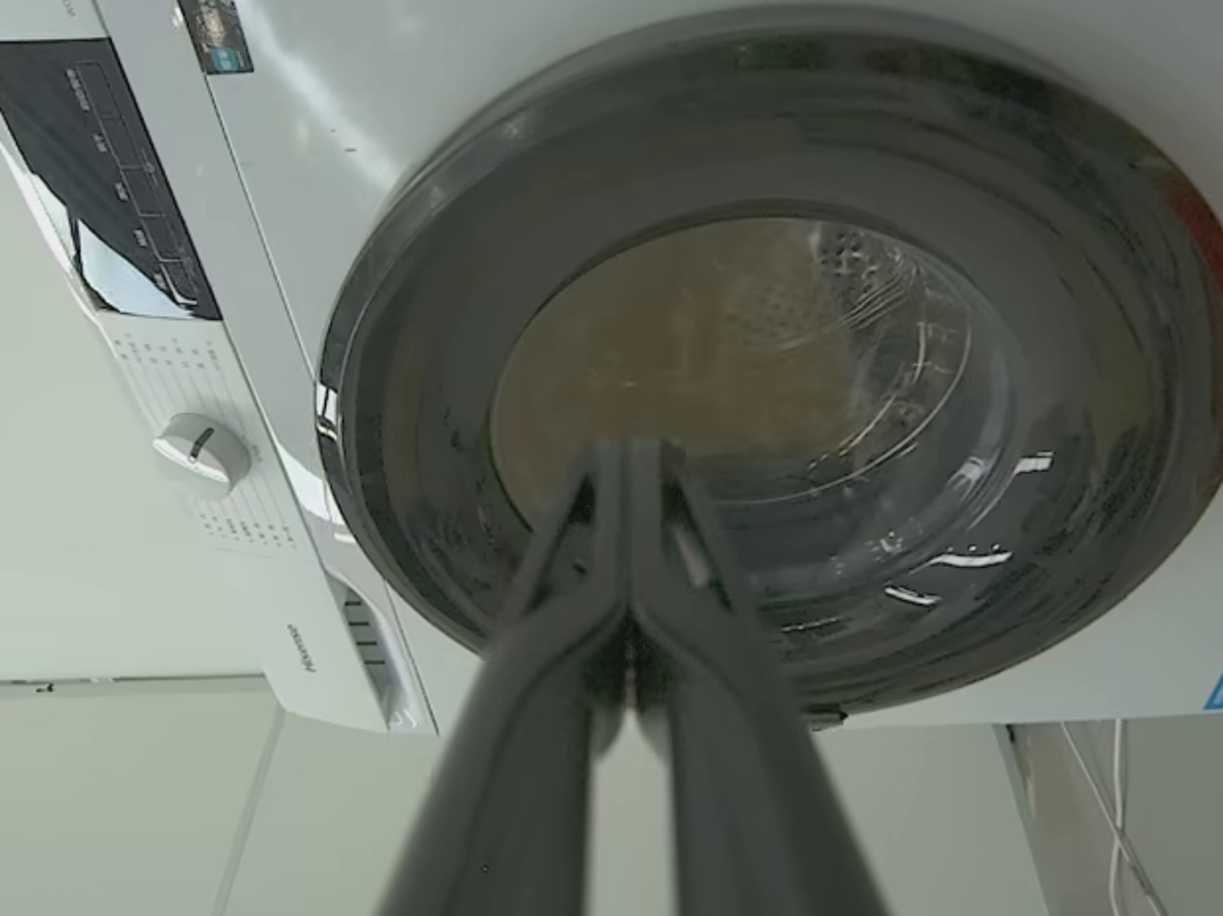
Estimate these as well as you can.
Tell me the distance from the camera to the knob at x=205, y=449.
Answer:
I'd estimate 57.8 centimeters.
Length of the dark control panel at x=91, y=189 (longest side)?
Answer:
Roughly 14.8 centimeters.
What is the distance between the camera and the dark control panel at x=91, y=189?
Answer:
Somewhere near 48.5 centimeters.
How far is the dark control panel at x=91, y=189 from the knob at x=205, y=449?
Answer:
Somewhere around 16.4 centimeters.
